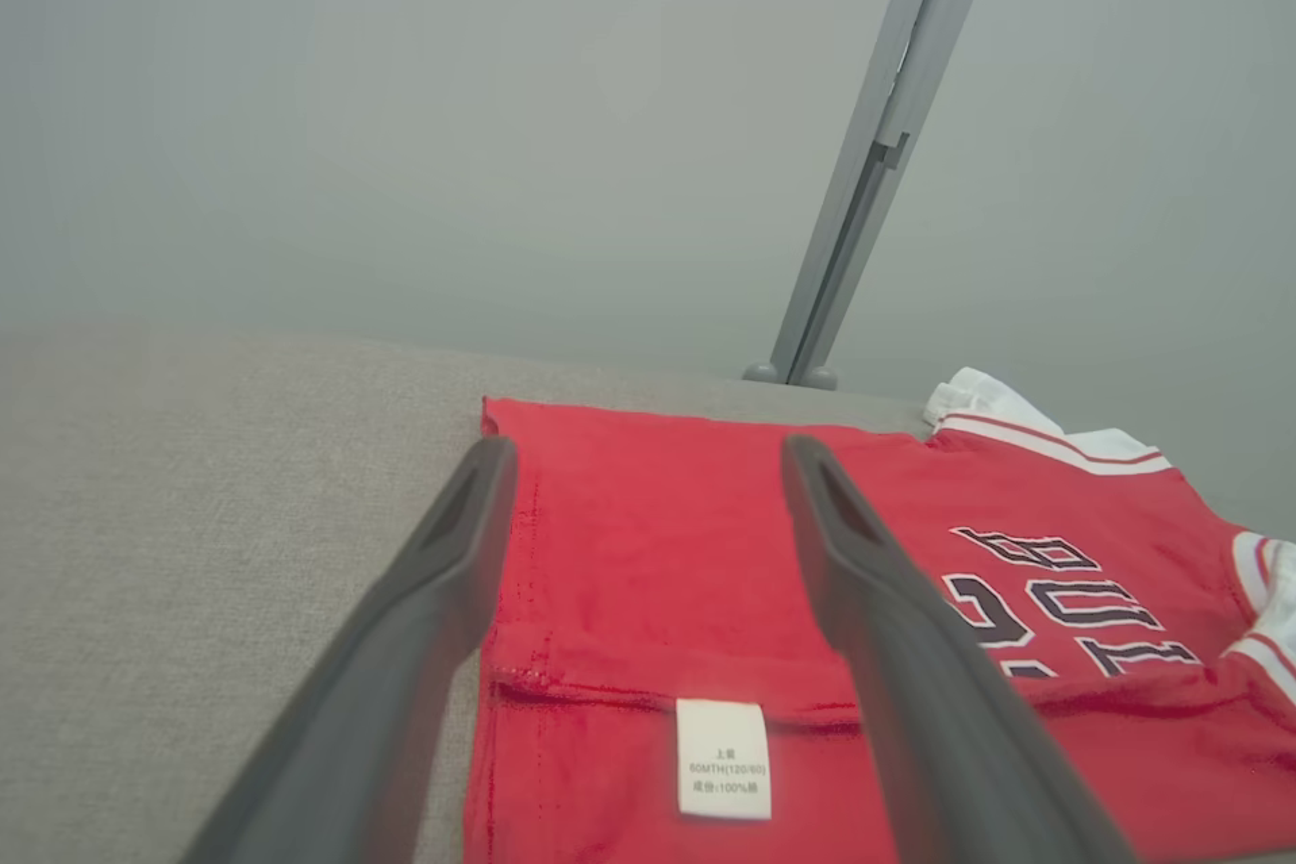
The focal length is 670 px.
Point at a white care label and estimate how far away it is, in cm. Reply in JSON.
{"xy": [723, 740], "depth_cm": 19.3}
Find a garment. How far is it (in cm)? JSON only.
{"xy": [1234, 690], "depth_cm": 23.2}
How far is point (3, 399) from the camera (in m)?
0.280
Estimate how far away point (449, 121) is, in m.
0.569
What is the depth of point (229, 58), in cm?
51.8
